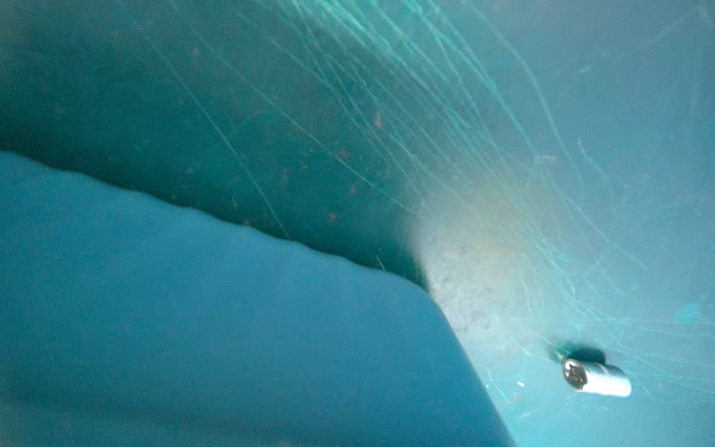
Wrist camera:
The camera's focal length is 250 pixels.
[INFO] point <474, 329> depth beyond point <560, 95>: 3.8cm
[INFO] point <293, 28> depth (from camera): 6.7cm
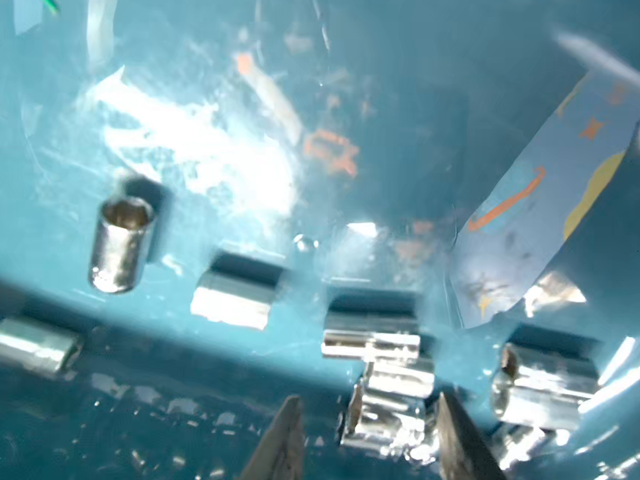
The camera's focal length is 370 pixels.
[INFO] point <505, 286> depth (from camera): 9.8cm
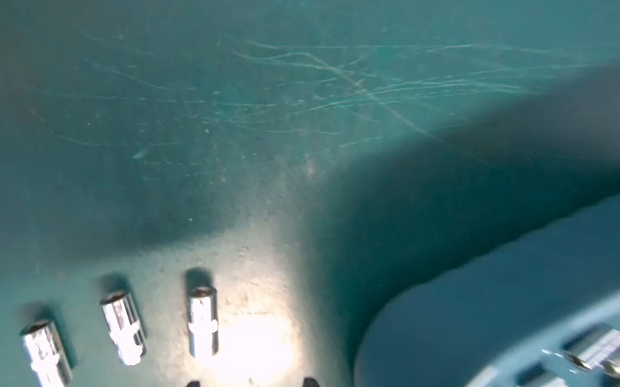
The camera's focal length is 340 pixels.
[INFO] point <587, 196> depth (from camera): 20.1cm
